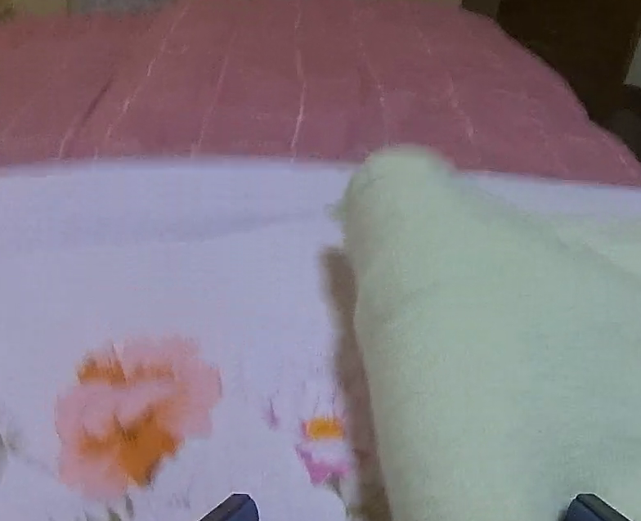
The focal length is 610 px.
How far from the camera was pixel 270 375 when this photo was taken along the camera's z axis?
21.0cm

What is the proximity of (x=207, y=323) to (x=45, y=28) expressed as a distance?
1736 mm

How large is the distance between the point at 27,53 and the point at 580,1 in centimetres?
247.2

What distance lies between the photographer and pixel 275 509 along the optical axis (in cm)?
17.1

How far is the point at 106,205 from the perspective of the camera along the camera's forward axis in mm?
282

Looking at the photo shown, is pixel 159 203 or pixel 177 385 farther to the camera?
pixel 159 203

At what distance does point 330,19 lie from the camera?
5.058 feet

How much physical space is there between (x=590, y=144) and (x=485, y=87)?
0.270m

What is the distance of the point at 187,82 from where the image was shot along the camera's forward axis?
111.6 cm

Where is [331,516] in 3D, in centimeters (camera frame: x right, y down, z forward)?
(0.2, 7.4, 16.8)

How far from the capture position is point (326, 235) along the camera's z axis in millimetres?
266

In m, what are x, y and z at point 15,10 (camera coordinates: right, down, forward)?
(-1.171, -0.978, 1.983)

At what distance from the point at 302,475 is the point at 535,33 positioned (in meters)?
3.024

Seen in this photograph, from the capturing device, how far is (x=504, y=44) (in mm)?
1560

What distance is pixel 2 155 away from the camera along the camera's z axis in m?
0.965

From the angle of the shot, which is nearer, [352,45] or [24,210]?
[24,210]

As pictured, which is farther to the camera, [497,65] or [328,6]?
[328,6]

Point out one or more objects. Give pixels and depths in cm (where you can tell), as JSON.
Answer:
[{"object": "floral sheet", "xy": [5, 283]}, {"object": "pink bed", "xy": [250, 72], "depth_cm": 118.1}, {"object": "white fleecy garment", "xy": [576, 349]}]
